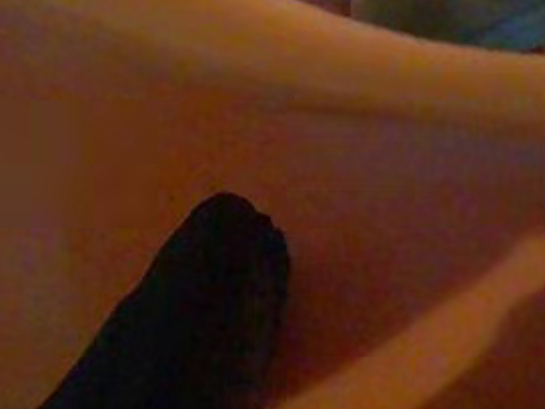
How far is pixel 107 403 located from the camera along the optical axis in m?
0.068

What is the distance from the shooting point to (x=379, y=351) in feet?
0.319

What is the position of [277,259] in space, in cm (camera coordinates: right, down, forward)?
(0.1, 0.6, 9.4)

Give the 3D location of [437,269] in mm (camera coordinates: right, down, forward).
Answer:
(21, 8, 102)

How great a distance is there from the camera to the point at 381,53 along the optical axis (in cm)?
5.2

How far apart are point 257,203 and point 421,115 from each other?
0.058 m

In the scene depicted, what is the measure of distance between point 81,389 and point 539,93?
0.044 m

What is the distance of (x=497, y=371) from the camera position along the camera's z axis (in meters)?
0.094

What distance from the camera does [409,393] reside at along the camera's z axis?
0.094 m

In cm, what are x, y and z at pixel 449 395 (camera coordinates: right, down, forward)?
(2.1, 2.3, 9.3)

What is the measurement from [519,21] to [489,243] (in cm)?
3.0

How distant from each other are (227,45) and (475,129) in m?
0.017

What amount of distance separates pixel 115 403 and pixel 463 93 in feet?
0.122

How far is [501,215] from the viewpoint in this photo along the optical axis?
0.104m

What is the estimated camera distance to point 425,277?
0.102 meters

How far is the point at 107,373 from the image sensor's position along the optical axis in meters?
0.071

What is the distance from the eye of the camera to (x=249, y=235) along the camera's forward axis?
89 millimetres
